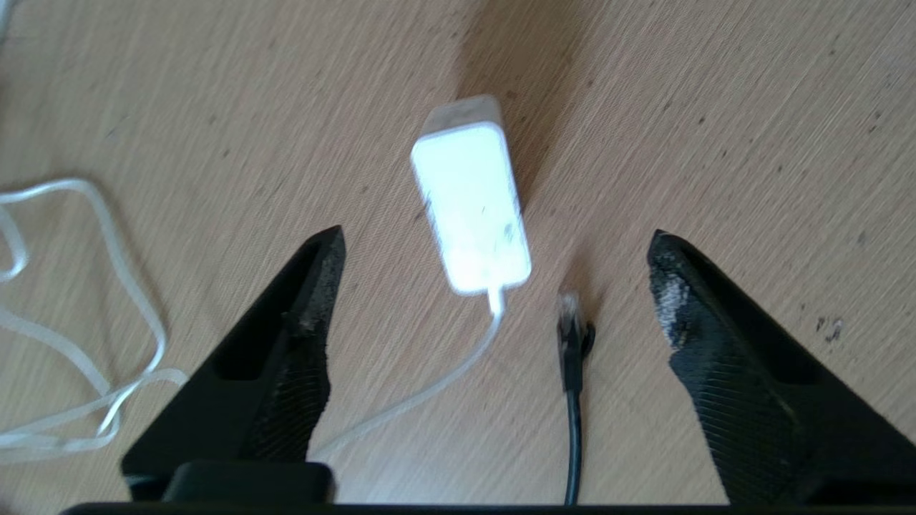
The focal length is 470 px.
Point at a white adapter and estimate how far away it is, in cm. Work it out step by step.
Location: (459, 156)
Edges: (425, 207), (515, 187)
Apparent size = √((515 − 425)² + (207 − 187)²) = 92 px
Real size ≈ 2.8 cm
Depth = focal length × real size ÷ apparent size = 470 × 2.8 ÷ 92 = 14.3 cm
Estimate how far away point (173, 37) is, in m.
0.201
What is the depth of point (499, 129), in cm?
13.2
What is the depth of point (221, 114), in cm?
20.3
